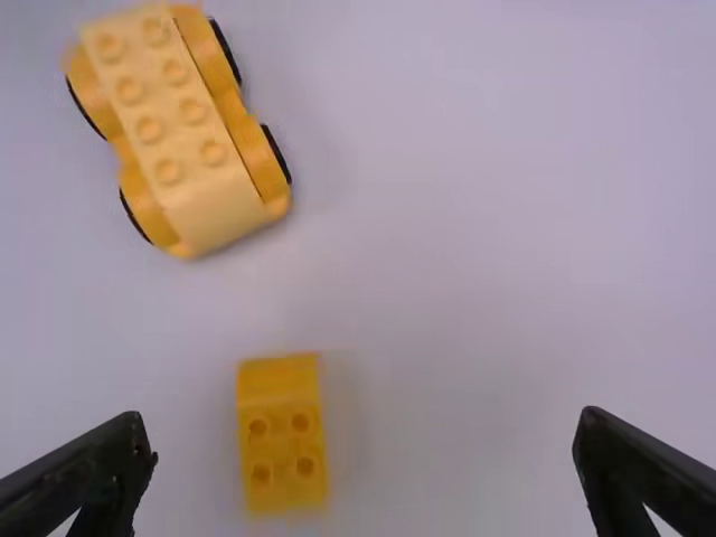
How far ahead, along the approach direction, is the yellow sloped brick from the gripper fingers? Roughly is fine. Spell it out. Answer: Five centimetres
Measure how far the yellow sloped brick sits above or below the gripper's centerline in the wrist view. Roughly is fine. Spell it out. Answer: Down five centimetres
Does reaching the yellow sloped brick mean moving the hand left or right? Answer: Left
